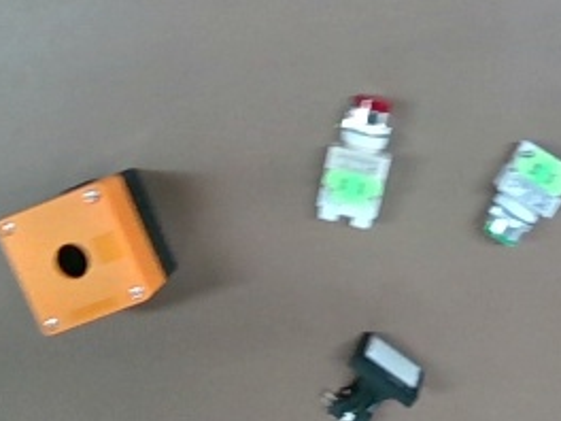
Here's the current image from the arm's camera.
[request] how about the point at (190, 283), is it farther than 0.3 m from the camera
[reply] yes
[request] Guess how far the point at (534, 415) is from the lens. In m, please. Reply in plain English.
[reply] About 0.561 m from the camera.
[request] In this picture, how far from the camera is the point at (494, 409) (m)? Reply in plain English.
[reply] It's about 0.565 m away.
[request] Is the point at (368, 375) less than 0.8 m out from the lens?
[reply] yes
[request] depth from camera for the point at (217, 220)
In m, please. Reply in plain English.
[reply] 0.564 m, roughly.
